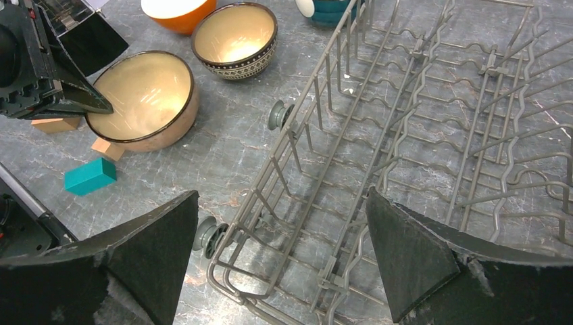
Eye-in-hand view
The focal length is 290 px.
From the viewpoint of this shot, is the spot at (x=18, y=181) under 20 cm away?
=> nope
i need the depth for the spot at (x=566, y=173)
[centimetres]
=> 28.1 cm
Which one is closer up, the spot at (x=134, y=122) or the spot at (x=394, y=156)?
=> the spot at (x=394, y=156)
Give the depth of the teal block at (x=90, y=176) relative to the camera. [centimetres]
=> 34.5 cm
